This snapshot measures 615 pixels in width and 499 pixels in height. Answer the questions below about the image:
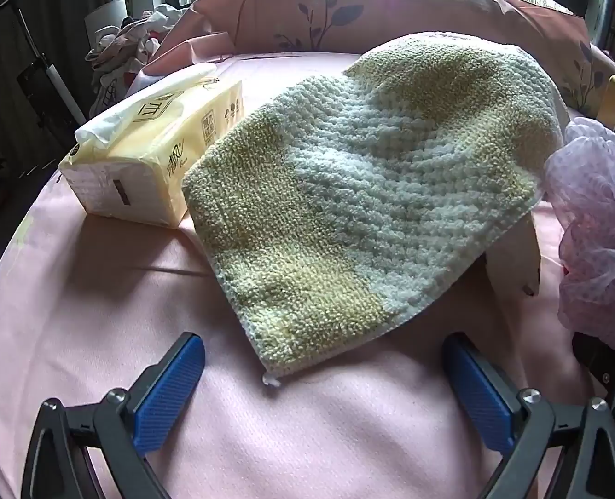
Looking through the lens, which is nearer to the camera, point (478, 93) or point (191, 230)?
point (478, 93)

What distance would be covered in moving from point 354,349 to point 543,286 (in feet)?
0.361

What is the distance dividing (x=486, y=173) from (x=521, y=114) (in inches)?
1.55

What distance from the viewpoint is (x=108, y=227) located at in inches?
5.85

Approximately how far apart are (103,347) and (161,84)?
6.06 inches

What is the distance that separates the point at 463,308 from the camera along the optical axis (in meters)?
0.108

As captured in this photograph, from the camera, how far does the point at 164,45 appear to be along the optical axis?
0.369 metres

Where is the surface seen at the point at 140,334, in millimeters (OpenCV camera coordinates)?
(-75, 37, 107)

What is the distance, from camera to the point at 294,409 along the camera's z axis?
0.088 m

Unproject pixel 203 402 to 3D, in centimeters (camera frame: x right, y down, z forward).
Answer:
(-4.0, 5.6, 8.9)

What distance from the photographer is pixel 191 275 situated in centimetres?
12.7

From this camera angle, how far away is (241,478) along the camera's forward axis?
0.070 metres

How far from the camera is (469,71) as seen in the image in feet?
0.324

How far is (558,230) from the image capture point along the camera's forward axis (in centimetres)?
13.6

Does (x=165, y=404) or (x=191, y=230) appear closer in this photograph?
(x=165, y=404)

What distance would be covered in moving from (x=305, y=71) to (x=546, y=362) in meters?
0.374

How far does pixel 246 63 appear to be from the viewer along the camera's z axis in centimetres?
35.0

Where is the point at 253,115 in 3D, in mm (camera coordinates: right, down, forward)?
(-27, -67, 128)

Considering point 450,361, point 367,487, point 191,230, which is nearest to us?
point 367,487

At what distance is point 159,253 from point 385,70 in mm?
161

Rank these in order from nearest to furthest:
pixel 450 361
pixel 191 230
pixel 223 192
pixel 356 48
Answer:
pixel 450 361, pixel 223 192, pixel 191 230, pixel 356 48

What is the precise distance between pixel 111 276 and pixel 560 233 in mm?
279

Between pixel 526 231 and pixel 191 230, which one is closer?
pixel 526 231
